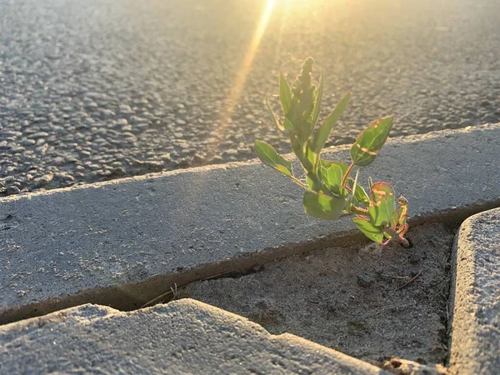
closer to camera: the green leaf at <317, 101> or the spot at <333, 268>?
the green leaf at <317, 101>

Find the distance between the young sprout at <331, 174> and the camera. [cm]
38.5 centimetres

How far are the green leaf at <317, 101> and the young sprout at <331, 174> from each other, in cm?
4.5 centimetres

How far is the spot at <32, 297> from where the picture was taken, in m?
0.400 metres

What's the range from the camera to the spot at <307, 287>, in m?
0.424 metres

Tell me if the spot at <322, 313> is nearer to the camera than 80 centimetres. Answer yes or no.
yes

